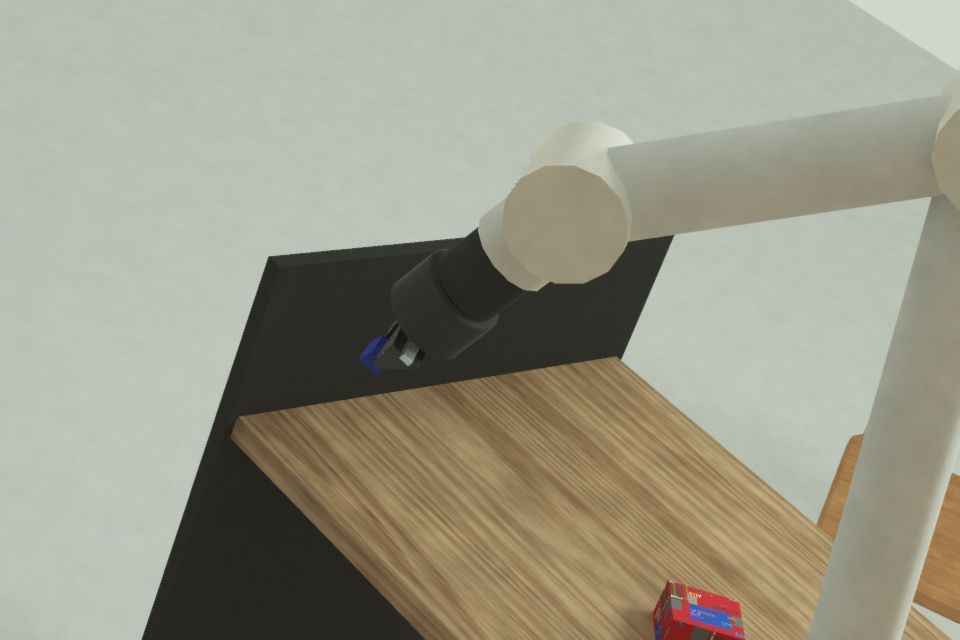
### does the point at column 914, row 147 sit closer to the lens than the point at column 45, row 617 does
yep

### Can you measure the point at column 681, row 584 to the point at column 897, row 375? Use feet.
1.9

### Of the point at column 513, row 365 and the point at column 897, row 375, which is a longer way from the camera?
point at column 513, row 365

### How much distance separates the camera from the point at column 914, row 295? Use feet.
5.3

### Distance from camera to the point at column 896, row 303 minus distance to the point at column 681, row 584: what is it? Use feet.
10.6

